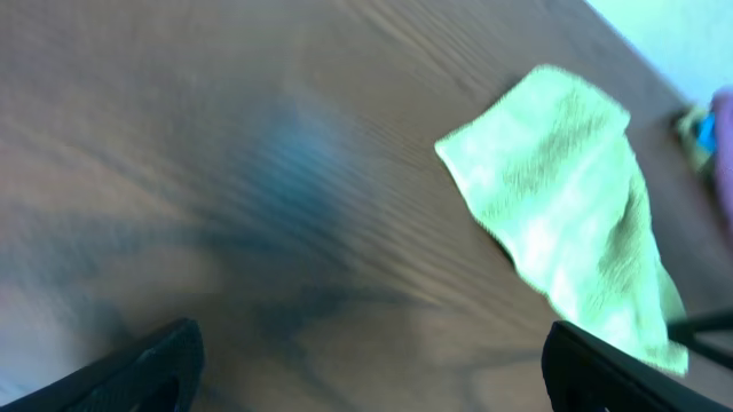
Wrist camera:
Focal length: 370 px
> does the green cloth located at x=541, y=160 fall within 12 centimetres of gripper tips
Nope
